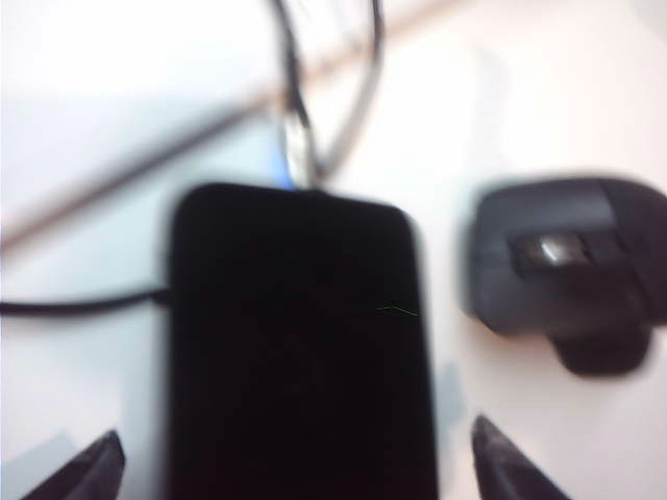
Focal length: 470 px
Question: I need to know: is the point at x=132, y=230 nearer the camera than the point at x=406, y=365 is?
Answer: yes

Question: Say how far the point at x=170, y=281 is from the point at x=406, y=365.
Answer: 8 cm

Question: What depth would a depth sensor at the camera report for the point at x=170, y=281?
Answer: 12 cm

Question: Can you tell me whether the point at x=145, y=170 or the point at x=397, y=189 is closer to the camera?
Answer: the point at x=145, y=170

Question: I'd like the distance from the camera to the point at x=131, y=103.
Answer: 13 cm

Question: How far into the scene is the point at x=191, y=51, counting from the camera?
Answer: 14 cm

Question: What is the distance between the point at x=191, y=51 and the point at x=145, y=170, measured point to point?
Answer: 4 cm

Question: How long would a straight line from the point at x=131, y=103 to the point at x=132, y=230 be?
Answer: 3 cm

